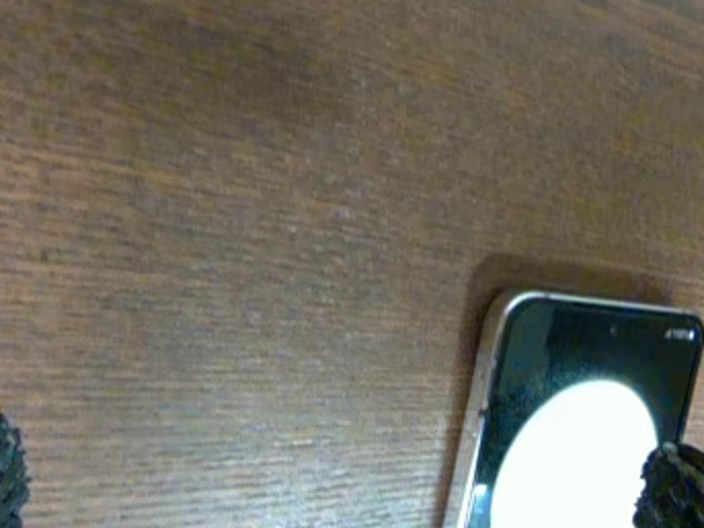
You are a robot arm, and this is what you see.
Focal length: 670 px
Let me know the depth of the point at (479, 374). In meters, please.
Approx. 0.157 meters
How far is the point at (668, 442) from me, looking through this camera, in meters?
Approx. 0.185 meters
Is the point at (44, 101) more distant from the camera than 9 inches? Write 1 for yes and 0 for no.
0
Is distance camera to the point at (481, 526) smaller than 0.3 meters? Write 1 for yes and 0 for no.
1
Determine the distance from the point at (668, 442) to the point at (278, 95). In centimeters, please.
Approx. 14.2 centimeters
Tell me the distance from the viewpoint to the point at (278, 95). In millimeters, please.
Approx. 129 millimeters
